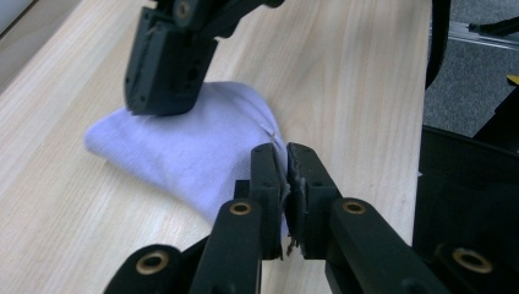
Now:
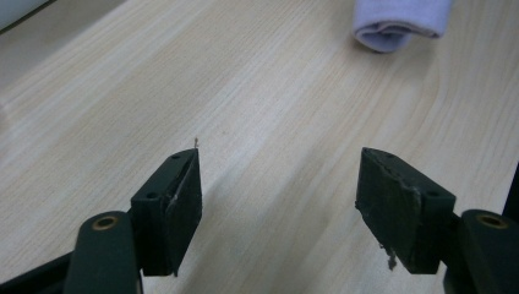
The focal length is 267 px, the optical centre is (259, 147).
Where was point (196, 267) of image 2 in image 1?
out of view
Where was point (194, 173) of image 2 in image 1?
on the gripper
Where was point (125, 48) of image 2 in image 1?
out of view
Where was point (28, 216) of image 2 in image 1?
out of view
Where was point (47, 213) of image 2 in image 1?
out of view
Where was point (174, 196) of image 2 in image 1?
on the gripper
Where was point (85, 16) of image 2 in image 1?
out of view
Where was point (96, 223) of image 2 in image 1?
on the gripper
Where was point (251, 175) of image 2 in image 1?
out of view
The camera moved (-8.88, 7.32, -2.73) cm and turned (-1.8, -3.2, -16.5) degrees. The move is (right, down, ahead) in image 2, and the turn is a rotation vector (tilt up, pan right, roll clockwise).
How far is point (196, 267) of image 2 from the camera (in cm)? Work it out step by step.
Match in image 1: out of view, so can't triangulate
Estimated depth ≈ 10.7 cm
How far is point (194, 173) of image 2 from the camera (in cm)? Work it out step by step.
Match in image 1: it moves with the camera, so can't triangulate
Estimated depth ≈ 8.7 cm
